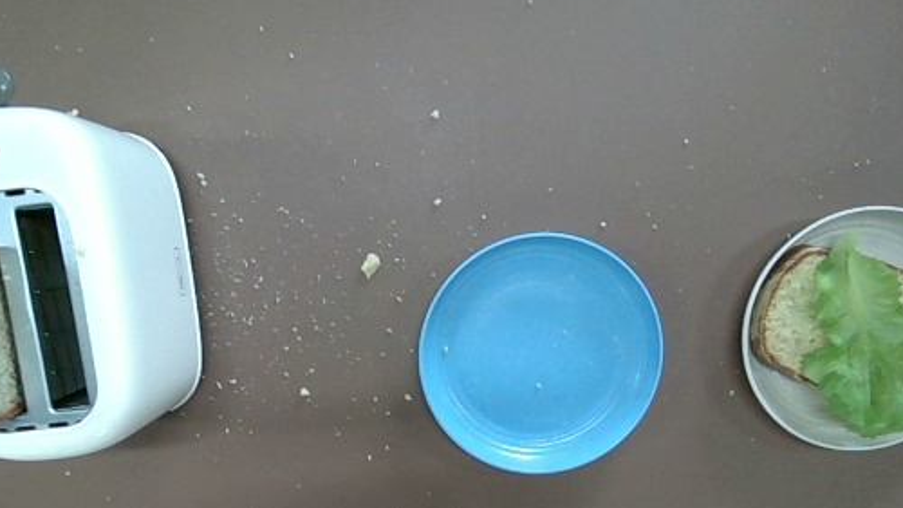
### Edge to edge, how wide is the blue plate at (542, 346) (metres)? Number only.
0.195

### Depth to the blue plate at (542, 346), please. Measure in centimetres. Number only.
58.0

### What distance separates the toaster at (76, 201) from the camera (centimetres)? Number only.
42.0

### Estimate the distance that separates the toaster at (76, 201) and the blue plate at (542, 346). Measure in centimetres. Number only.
36.5

